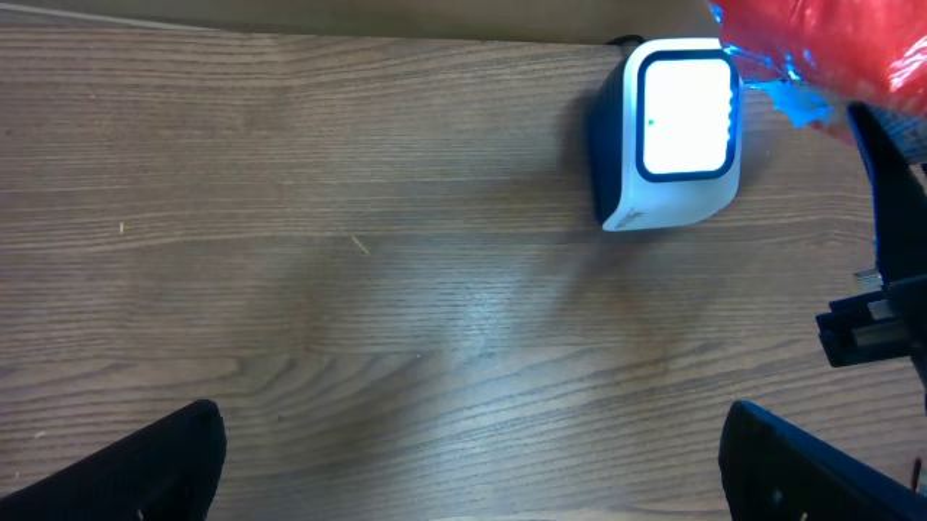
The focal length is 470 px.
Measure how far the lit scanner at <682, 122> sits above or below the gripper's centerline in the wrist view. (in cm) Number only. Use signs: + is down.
-1.8
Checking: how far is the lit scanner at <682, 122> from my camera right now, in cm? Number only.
31.8
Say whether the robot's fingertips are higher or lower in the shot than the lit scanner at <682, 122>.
lower
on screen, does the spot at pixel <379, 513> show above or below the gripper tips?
below
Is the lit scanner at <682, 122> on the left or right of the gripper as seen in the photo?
right
